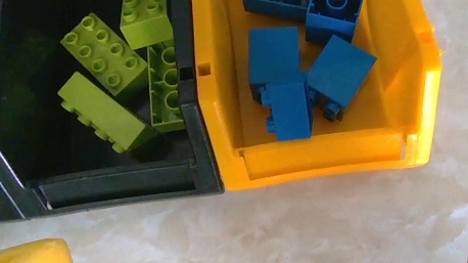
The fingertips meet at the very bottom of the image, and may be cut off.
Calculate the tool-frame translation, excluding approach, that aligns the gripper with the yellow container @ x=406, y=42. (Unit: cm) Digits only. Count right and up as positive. (+7.5, +1.0)
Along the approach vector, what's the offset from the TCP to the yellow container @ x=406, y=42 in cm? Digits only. 14.1
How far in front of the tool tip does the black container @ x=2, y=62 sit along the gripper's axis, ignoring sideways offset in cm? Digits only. 14.5
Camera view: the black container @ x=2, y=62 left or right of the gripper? left
